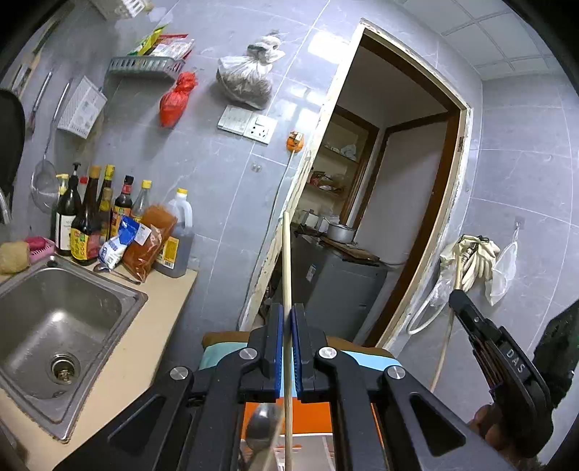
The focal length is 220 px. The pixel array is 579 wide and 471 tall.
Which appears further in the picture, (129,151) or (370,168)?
(370,168)

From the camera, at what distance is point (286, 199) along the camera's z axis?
70.2cm

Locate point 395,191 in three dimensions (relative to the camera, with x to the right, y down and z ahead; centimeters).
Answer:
(82.6, -45.9, 150.2)

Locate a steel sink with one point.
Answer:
[54, 326]

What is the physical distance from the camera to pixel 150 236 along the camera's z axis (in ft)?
1.70

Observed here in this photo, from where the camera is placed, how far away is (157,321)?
0.40 meters

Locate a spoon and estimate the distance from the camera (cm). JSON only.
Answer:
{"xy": [261, 428], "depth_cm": 15.0}

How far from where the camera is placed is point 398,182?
1.49 m

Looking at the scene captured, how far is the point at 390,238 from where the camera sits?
4.752 ft

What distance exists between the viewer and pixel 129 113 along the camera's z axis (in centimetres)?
49.7

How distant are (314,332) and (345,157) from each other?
2133 mm

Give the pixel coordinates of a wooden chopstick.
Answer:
(287, 261)

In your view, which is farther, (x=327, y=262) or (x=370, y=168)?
(x=370, y=168)

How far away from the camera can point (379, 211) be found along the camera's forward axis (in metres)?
1.66

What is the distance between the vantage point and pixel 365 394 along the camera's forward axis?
0.194 feet

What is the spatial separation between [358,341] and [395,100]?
1.89 m

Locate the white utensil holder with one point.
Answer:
[308,453]

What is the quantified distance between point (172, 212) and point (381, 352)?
2.445 feet

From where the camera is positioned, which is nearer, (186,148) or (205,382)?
(205,382)

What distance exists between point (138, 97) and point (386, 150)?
192.0cm

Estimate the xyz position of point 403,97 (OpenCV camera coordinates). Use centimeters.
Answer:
(90.4, -119.4, 123.3)

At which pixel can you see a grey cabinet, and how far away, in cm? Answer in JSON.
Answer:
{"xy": [337, 290], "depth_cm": 125.3}
